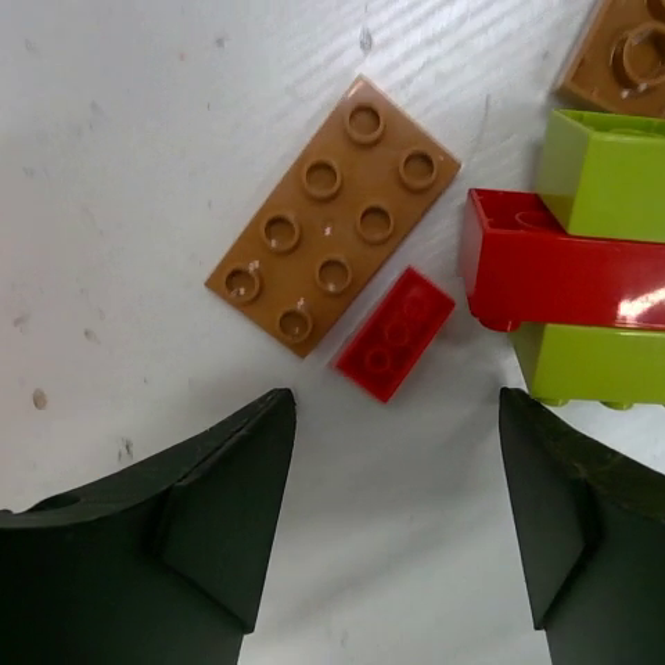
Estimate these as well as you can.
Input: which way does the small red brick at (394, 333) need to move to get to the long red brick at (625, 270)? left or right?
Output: right
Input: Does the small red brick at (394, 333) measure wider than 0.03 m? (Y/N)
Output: N
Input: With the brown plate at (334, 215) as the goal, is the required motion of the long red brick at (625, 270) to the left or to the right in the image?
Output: left
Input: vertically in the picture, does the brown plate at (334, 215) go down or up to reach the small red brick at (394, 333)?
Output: down
